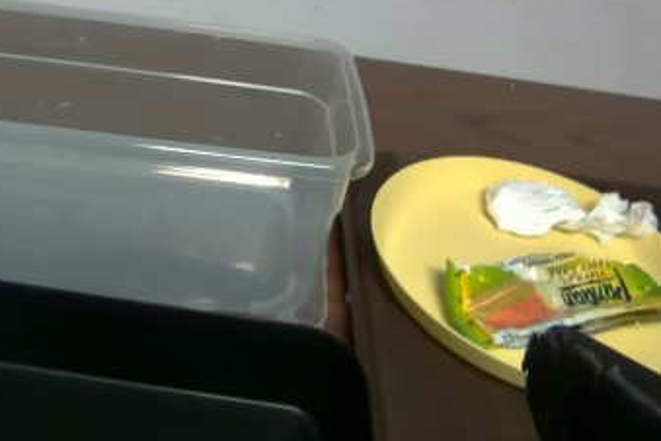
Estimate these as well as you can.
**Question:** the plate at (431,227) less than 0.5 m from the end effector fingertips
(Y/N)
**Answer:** Y

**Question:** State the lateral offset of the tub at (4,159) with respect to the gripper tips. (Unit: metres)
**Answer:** left by 0.102 m

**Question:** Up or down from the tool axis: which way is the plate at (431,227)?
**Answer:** down

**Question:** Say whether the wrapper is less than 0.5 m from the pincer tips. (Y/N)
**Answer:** Y

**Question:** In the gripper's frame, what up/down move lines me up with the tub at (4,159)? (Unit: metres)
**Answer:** down by 0.056 m

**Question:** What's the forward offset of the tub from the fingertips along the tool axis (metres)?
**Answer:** 0.171 m

